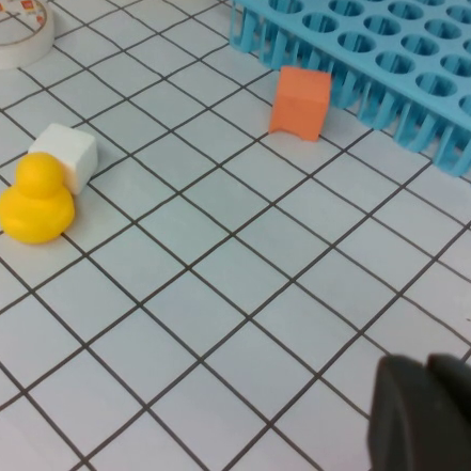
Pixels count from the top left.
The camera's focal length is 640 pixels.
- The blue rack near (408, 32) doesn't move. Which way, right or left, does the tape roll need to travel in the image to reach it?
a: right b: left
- a
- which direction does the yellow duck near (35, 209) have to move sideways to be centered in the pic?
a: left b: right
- b
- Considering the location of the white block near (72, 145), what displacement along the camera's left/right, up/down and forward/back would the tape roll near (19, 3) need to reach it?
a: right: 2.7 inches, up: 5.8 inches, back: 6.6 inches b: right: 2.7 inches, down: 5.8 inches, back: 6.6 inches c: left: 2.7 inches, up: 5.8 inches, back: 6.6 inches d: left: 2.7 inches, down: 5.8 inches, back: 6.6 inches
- b
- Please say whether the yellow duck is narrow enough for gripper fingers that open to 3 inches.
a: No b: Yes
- b
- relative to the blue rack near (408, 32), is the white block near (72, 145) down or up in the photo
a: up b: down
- b
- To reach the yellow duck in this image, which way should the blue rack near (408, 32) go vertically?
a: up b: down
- b
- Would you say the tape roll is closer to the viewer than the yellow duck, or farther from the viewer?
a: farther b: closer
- a
